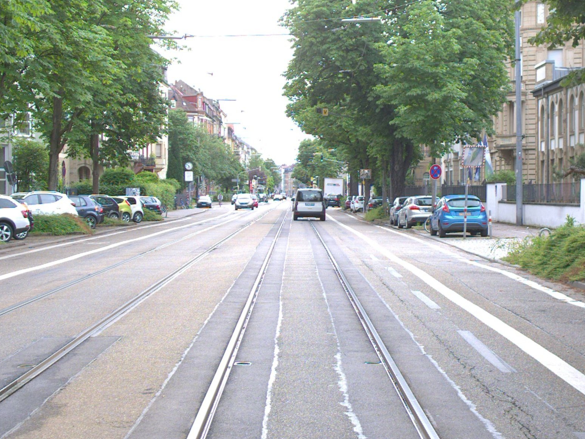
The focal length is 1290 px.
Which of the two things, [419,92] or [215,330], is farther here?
[419,92]

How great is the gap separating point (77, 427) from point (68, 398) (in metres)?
1.19

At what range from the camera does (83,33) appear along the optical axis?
45831mm

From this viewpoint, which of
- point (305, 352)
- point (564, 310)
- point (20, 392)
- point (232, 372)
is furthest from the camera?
point (564, 310)

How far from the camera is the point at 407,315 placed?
53.0 ft

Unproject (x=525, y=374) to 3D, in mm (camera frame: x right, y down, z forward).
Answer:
(1996, 1321, 11084)

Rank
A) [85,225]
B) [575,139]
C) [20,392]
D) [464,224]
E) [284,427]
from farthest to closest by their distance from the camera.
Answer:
1. [575,139]
2. [85,225]
3. [464,224]
4. [20,392]
5. [284,427]

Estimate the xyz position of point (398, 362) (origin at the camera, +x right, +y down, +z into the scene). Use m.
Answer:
(0.97, 1.30, 11.80)

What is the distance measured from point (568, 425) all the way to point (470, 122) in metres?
46.3

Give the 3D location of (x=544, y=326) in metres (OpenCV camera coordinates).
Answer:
(3.00, 1.27, 15.39)

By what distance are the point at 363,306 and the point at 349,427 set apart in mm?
9184

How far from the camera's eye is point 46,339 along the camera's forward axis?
13.6 m

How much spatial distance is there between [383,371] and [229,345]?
7.41 ft

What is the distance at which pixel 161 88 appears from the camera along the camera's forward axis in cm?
6886

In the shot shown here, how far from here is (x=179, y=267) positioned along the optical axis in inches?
1017

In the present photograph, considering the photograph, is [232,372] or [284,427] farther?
[232,372]

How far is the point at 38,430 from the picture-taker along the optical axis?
830 cm

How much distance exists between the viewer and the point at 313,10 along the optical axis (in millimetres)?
65597

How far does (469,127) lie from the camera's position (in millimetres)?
64297

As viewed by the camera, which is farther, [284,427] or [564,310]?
[564,310]

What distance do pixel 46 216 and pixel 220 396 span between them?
38.0 meters

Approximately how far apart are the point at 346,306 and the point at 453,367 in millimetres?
5938

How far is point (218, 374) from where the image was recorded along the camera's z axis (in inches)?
433
